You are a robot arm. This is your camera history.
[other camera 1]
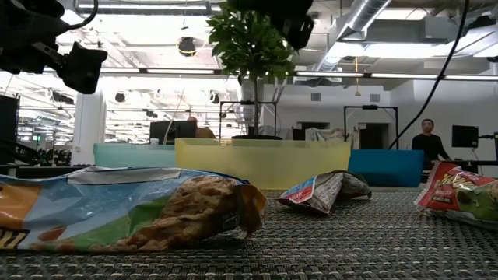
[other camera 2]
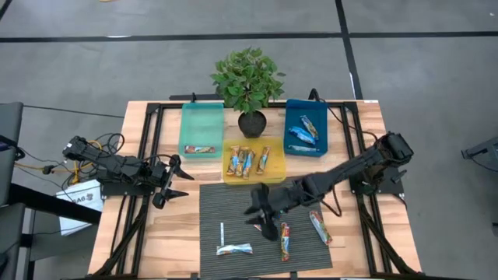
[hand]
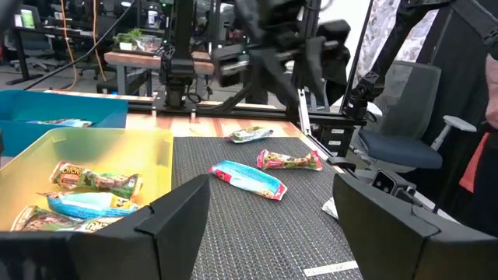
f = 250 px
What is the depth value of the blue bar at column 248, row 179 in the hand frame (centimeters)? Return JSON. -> {"result_cm": 42.4}
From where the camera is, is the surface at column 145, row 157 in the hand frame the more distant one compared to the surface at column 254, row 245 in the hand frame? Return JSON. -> {"result": true}
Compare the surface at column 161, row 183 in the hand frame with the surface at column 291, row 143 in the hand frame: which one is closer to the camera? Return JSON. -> {"result": "surface at column 161, row 183 in the hand frame"}
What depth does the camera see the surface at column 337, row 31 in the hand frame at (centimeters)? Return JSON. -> {"result_cm": 32.7}
